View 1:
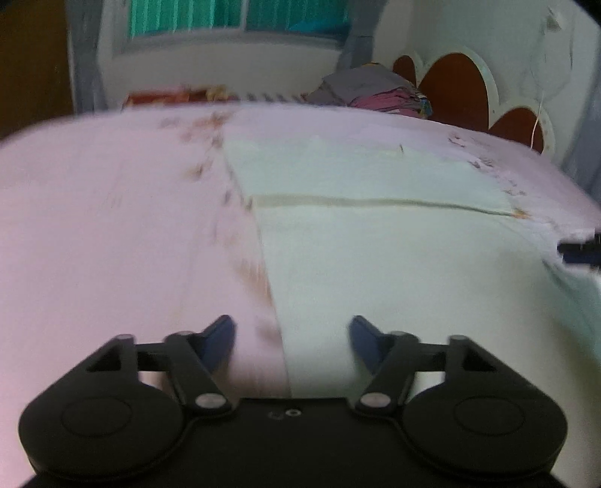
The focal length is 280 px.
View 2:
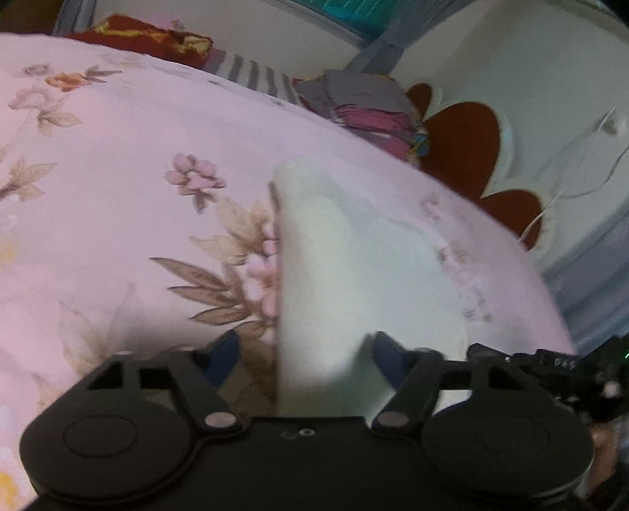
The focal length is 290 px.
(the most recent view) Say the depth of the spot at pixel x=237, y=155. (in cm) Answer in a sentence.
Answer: Its depth is about 25.3 cm.
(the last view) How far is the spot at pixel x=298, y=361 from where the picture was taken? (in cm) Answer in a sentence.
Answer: The depth is 15.7 cm.
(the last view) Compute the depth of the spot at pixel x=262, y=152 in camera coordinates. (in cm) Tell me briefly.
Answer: 27.8 cm or so.
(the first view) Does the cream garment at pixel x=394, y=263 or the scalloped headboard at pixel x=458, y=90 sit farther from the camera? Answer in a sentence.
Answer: The scalloped headboard lies farther out.
